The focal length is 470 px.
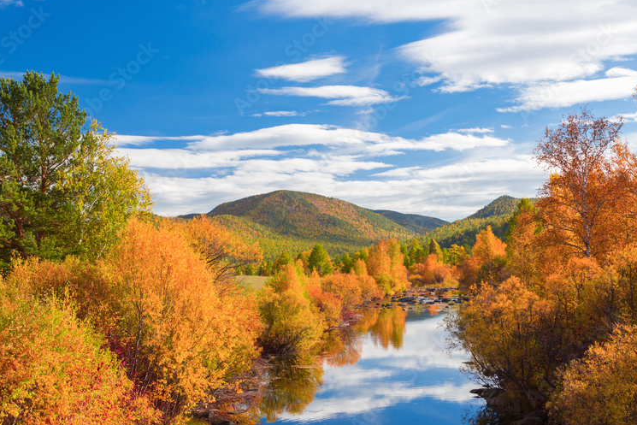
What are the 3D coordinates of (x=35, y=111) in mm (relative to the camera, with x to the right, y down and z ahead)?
(-21158, -7478, 36610)

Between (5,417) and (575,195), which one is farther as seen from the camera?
(575,195)

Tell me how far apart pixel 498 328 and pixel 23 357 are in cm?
2945

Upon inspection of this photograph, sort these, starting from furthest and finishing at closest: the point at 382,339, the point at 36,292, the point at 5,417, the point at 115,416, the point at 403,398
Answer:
1. the point at 382,339
2. the point at 403,398
3. the point at 36,292
4. the point at 115,416
5. the point at 5,417

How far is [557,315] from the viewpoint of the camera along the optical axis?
32.3 metres

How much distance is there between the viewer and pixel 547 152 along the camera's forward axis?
112ft

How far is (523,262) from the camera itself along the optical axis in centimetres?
6323

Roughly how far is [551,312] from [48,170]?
38.9 metres

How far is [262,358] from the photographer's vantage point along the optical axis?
58.7 m

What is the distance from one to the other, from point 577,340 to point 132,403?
2781 cm

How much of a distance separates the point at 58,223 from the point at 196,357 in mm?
16986

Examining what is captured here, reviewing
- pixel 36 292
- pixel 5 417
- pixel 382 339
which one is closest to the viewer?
pixel 5 417

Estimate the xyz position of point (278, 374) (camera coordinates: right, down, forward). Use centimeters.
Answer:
(-461, 1874, 5400)

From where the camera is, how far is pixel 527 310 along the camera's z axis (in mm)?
33301

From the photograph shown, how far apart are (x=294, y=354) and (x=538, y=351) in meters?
37.8

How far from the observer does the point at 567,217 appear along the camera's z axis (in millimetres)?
34509

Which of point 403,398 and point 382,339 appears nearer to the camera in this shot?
point 403,398

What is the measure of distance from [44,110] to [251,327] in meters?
24.5

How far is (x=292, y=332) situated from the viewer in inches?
2456

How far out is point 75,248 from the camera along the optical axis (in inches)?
1393

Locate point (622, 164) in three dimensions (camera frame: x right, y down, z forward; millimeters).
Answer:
(21456, -3346, 32979)

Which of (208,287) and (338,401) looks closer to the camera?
(208,287)

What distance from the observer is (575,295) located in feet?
104
